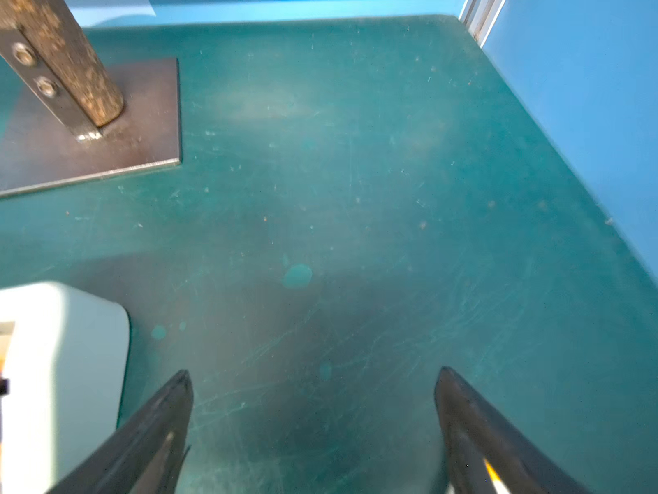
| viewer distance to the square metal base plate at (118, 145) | 215 millimeters |
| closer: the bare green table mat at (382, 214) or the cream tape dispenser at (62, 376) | the cream tape dispenser |
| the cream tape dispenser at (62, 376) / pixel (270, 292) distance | 103 millimeters |
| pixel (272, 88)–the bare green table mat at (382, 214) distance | 173 millimeters |
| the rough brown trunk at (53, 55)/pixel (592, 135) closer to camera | the rough brown trunk at (53, 55) |
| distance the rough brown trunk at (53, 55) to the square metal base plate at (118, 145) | 64 millimeters |
